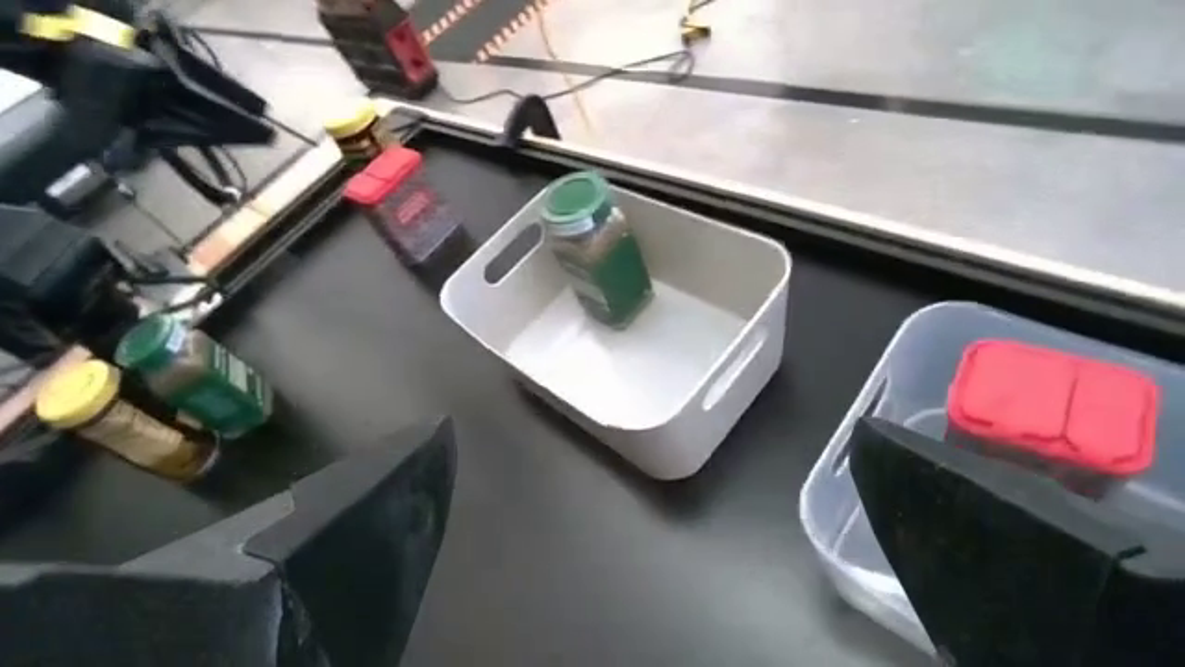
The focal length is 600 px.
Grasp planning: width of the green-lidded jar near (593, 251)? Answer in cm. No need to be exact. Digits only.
5
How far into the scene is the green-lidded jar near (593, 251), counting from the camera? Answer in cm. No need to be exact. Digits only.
38
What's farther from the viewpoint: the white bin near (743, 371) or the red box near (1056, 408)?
white bin
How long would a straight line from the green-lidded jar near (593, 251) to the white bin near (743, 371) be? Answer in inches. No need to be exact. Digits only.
5
